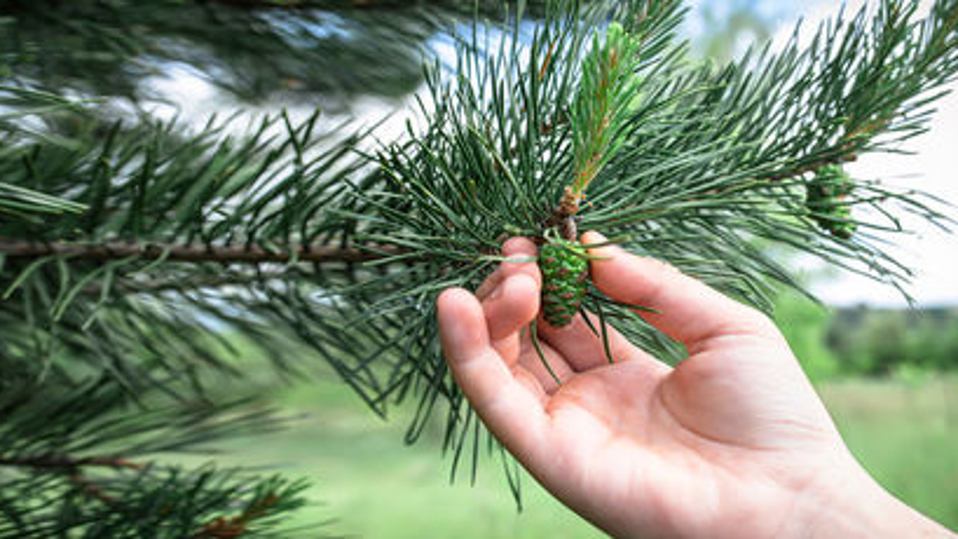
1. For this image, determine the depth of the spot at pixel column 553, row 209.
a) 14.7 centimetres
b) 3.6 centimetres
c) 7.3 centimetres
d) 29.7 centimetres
d) 29.7 centimetres
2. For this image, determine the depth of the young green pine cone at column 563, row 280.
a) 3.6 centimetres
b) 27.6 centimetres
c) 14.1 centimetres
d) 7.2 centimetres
b) 27.6 centimetres
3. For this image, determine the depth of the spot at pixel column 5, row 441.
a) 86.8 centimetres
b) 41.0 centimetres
b) 41.0 centimetres
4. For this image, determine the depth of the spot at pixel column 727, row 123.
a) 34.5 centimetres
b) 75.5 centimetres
a) 34.5 centimetres
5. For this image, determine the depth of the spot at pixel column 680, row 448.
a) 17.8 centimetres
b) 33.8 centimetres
b) 33.8 centimetres
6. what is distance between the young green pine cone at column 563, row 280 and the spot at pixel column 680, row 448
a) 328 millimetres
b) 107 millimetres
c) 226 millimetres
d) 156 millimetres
b) 107 millimetres
